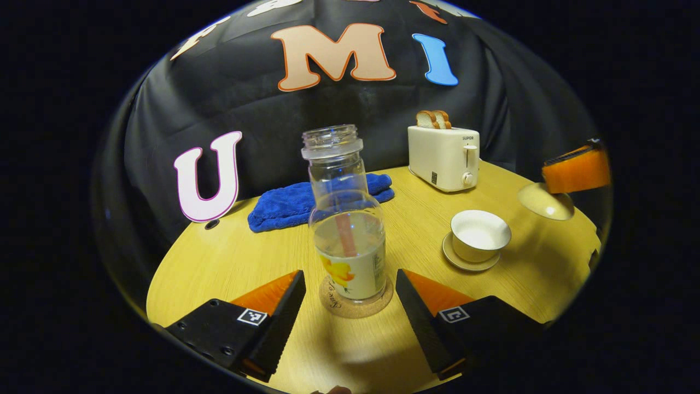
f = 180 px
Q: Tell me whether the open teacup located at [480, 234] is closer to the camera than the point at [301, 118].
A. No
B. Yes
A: B. Yes
